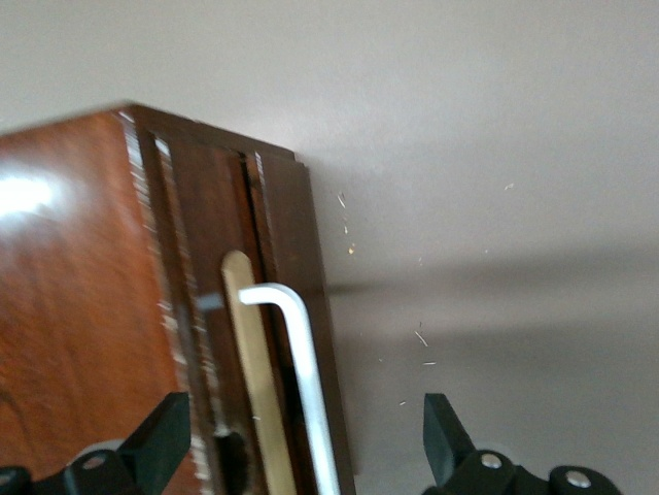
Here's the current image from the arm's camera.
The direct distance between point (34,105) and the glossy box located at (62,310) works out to 34.3 cm.
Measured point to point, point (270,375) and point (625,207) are 29.0 cm apart.
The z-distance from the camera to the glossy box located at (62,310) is 17.6 cm.
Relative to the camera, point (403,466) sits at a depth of 37.8 cm.
